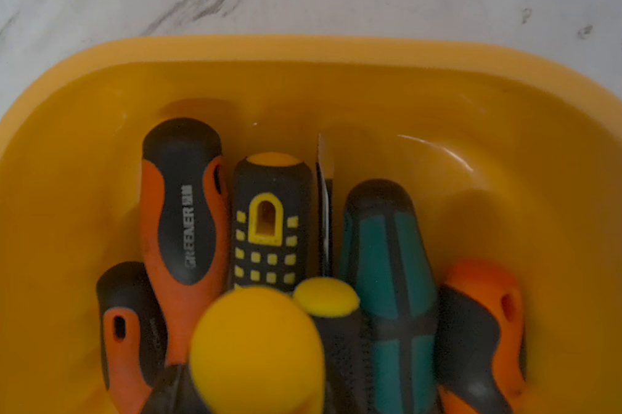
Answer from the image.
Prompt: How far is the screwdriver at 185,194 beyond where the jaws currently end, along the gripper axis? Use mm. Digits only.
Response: 45

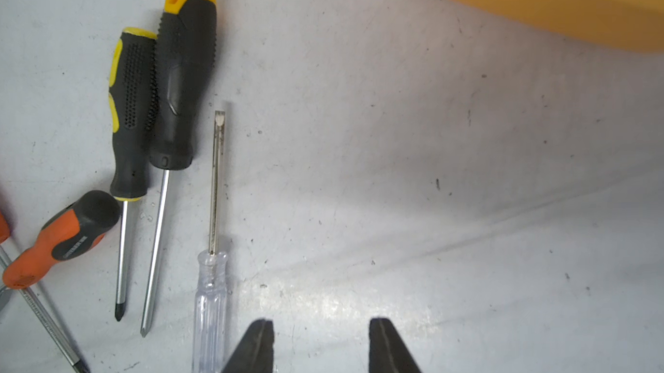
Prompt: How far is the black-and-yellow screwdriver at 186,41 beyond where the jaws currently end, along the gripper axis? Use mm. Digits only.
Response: 93

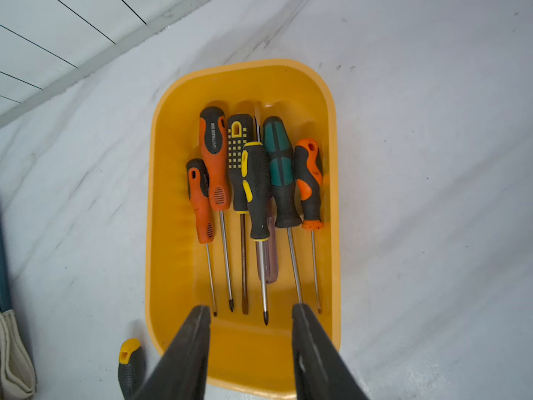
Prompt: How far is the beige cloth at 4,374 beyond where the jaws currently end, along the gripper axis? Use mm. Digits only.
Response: 112

